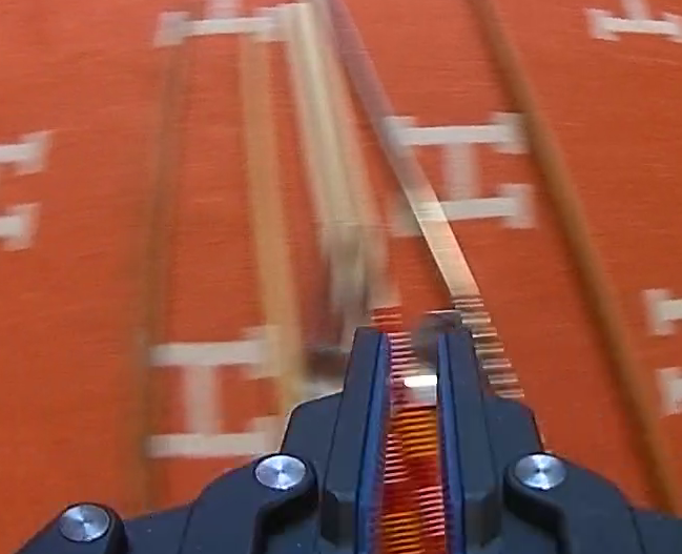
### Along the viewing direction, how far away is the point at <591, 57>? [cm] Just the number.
23.3

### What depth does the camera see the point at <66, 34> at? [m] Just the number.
0.228

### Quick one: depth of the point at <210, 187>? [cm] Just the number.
21.4

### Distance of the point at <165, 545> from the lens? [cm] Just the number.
7.8

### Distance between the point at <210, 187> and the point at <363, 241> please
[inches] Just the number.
2.1

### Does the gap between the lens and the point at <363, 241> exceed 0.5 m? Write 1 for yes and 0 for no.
0

